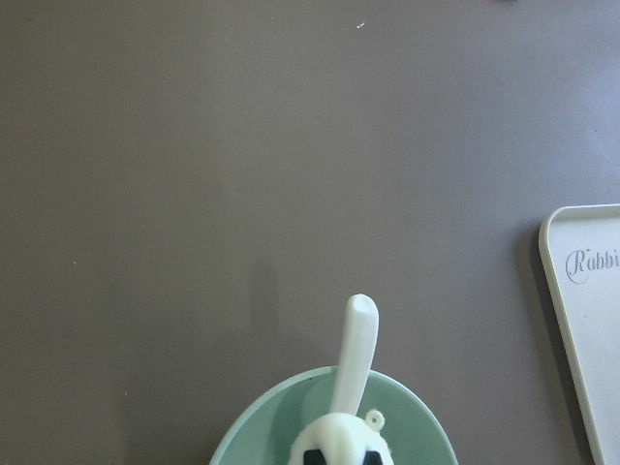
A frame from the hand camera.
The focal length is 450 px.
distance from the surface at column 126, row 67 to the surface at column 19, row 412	20.5 centimetres
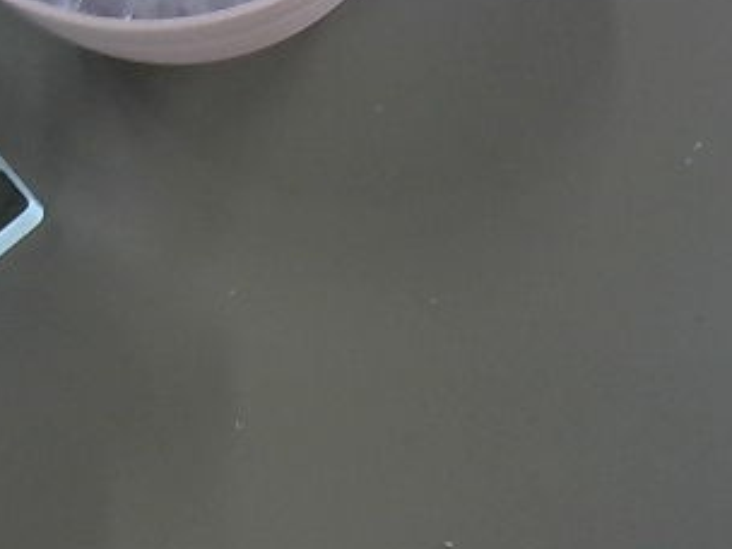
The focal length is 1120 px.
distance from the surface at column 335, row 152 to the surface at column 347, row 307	6.4 centimetres
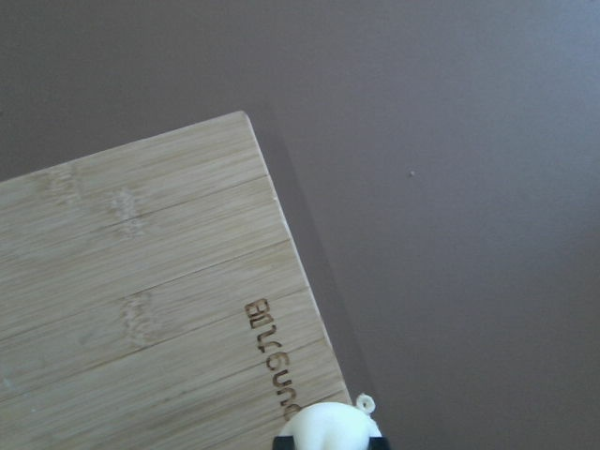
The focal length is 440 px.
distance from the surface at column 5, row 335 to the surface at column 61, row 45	14.0 centimetres
